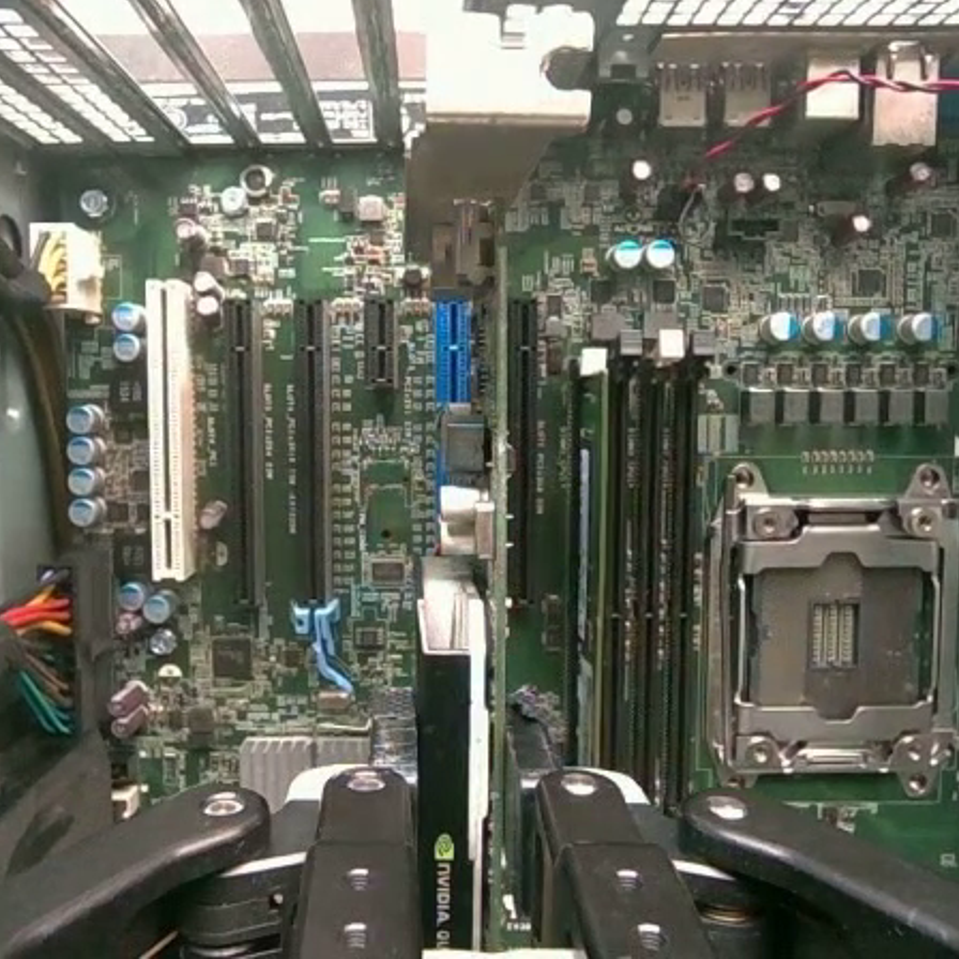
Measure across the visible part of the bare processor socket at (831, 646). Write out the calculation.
Actual span ≈ 8.4 cm
Opposite edges: (828, 773), (836, 497)
Span in the image = √((836 - 828)² + (773 - 497)²) = 276 px
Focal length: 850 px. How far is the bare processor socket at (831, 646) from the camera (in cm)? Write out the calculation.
Distance from the camera = focal length × actual span / span in the image = 850 × 8.4 / 276 = 25.9 cm
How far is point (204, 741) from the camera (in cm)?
25.5
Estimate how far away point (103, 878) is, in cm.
8.3
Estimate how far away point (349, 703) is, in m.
0.256
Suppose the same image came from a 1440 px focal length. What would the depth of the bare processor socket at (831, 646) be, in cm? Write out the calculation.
Distance from the camera = focal length × actual span / span in the image = 1440 × 8.4 / 276 = 43.8 cm
